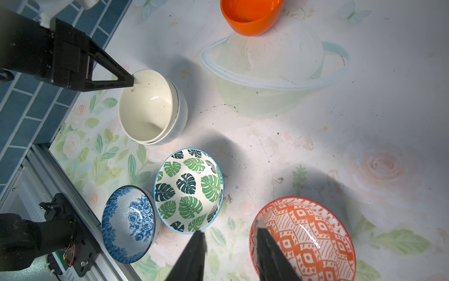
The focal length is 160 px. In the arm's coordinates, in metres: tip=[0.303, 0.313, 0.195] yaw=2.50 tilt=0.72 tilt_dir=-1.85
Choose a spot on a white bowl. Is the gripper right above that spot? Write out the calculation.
White bowl: pixel (180, 114)
Going straight down, the gripper lands at: (259, 199)
Gap right in the image ≈ -0.122 m
Gap up in the image ≈ 0.133 m
Image right, in the arm's axes = (cos(yaw), sin(yaw)) = (cos(2.50), sin(2.50)) = (-0.801, 0.598)
Image up, in the arm's axes = (-sin(yaw), cos(yaw)) = (-0.598, -0.801)
Move = gap right * image right + gap up * image up = -0.122 * (-0.801, 0.598) + 0.133 * (-0.598, -0.801) = (0.018, -0.179) m
Target = tip + move = (0.303, 0.313) + (0.018, -0.179) = (0.321, 0.134) m
Distance to move = sqrt(0.018^2 + (-0.179)^2) = 0.180 m
Lined up (within 0.02 m)? 0.180 >= 0.02, so no
